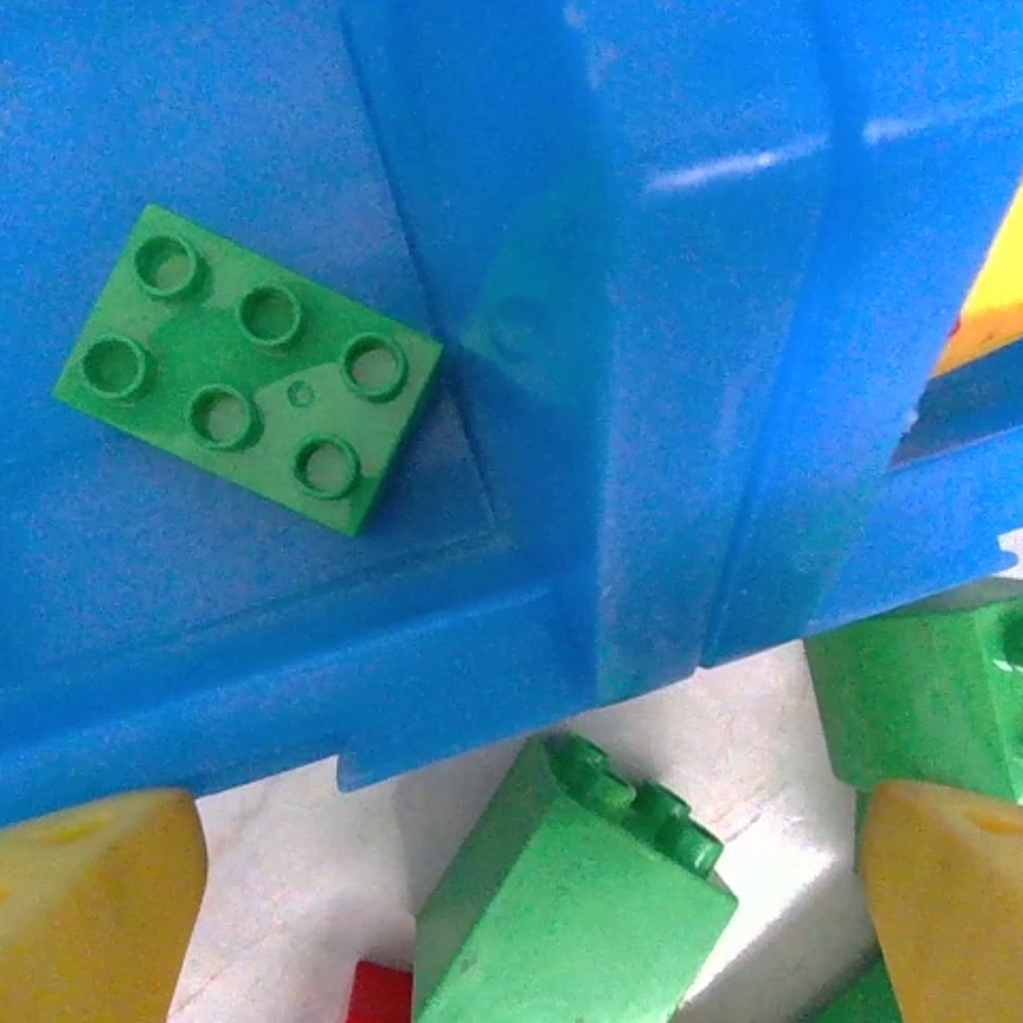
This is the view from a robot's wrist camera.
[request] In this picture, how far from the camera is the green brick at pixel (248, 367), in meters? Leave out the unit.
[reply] 0.120
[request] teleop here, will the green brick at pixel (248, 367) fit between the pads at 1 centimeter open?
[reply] no
